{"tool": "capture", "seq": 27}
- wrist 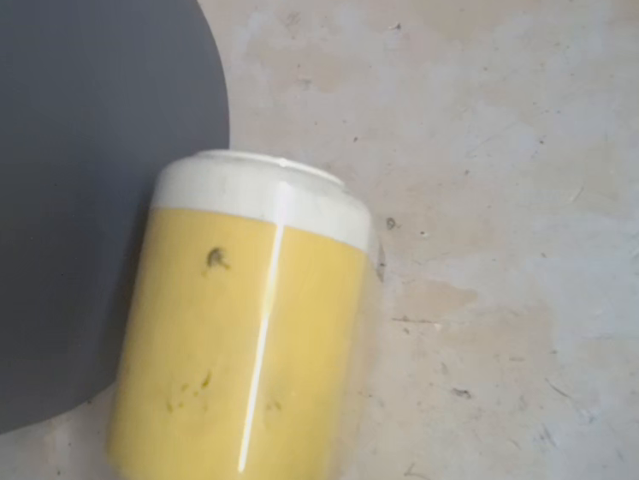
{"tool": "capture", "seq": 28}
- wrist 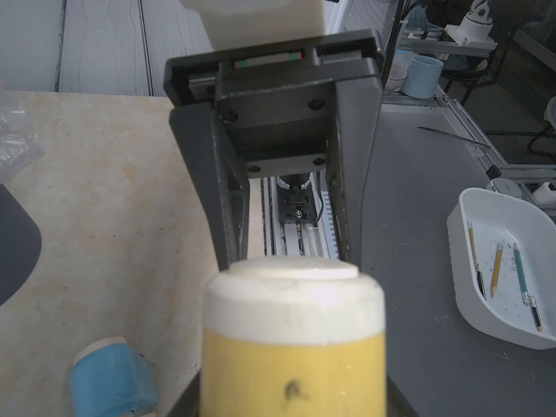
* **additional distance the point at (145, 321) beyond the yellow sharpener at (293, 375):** 12.2 inches
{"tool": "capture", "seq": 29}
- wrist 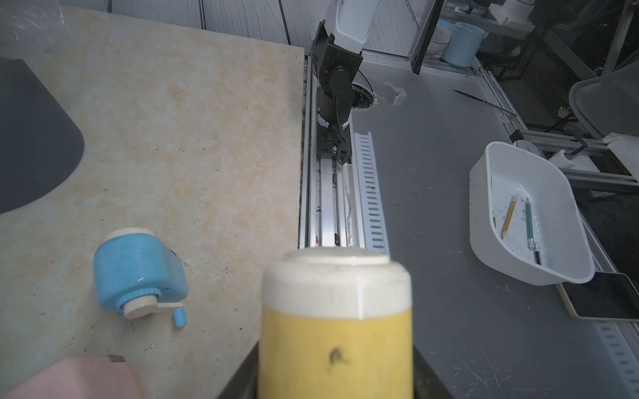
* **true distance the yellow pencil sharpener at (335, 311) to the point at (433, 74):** 31.0 inches
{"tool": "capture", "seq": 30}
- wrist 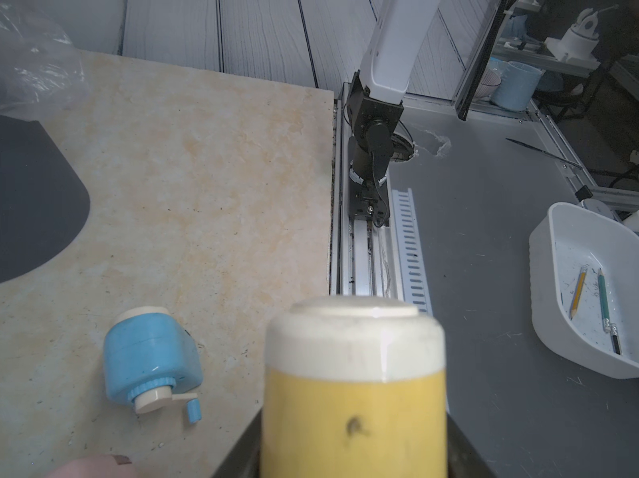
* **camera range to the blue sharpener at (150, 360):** 9.1 inches
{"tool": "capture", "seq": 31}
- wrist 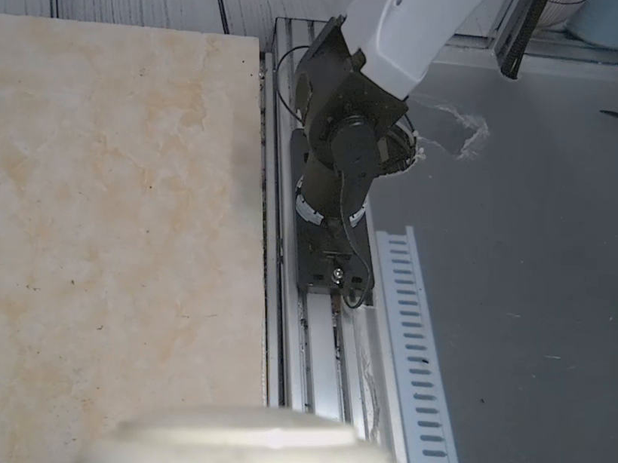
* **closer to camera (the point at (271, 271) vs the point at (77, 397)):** The point at (77, 397)
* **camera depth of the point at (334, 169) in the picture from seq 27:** 7.4 inches
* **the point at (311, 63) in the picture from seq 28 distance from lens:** 4.6 inches
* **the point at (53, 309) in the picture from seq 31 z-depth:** 15.4 inches
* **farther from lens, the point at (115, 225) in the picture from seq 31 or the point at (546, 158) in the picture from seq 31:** The point at (546, 158) in the picture from seq 31
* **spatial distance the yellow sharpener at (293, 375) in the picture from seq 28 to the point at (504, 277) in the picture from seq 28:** 21.9 inches
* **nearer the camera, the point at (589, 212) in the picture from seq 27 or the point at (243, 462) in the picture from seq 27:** The point at (243, 462) in the picture from seq 27
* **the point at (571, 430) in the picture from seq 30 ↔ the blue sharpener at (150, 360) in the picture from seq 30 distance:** 18.0 inches
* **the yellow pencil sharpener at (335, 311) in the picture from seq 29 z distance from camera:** 2.1 inches
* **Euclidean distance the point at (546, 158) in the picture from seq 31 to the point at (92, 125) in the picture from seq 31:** 19.8 inches
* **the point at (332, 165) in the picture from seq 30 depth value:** 20.3 inches
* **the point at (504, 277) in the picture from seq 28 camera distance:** 17.7 inches
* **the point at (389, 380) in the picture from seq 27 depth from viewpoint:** 7.0 inches
